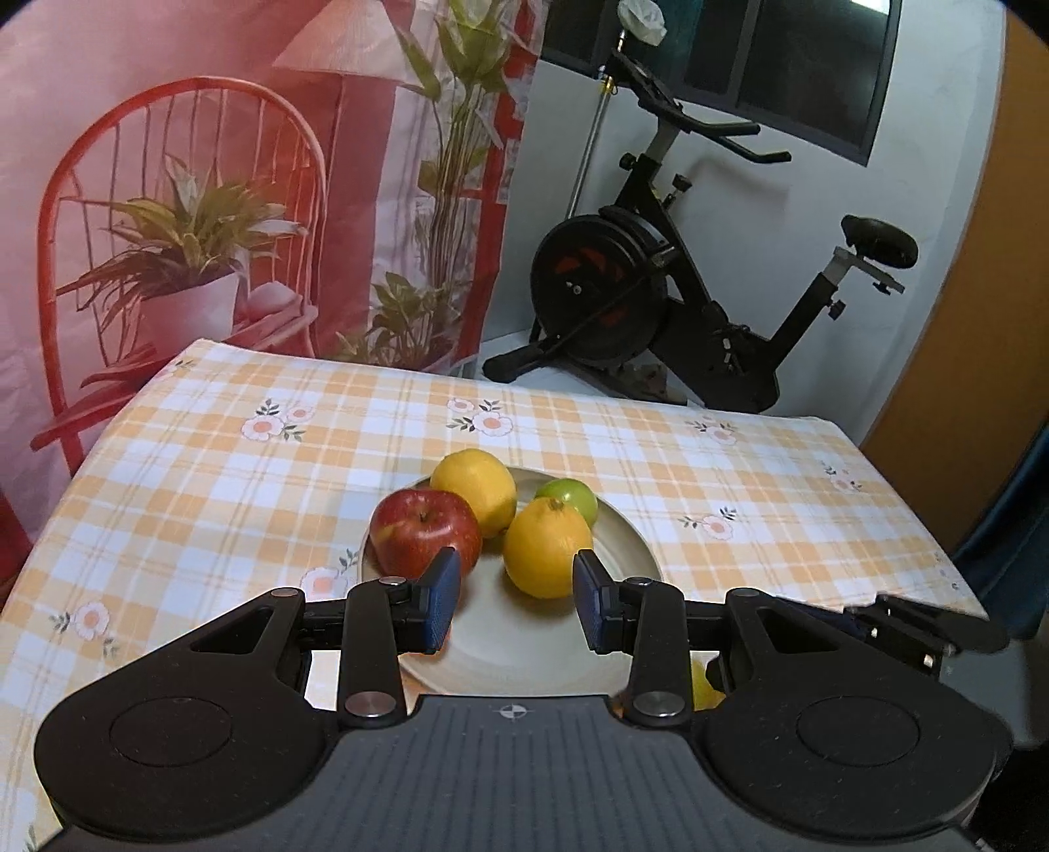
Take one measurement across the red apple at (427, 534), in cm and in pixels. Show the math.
Physical size: about 6.4 cm
Opposite edges: (369, 534), (480, 534)
Apparent size = 480 - 369 = 111 px
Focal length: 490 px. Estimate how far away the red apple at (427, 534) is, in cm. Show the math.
Depth = focal length * physical size / apparent size = 490 * 6.4 / 111 = 28.3 cm
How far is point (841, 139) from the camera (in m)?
1.037
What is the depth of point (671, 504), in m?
0.419
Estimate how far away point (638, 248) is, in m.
1.245
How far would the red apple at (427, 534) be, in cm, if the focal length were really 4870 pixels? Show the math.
Depth = focal length * physical size / apparent size = 4870 * 6.4 / 111 = 280.8 cm
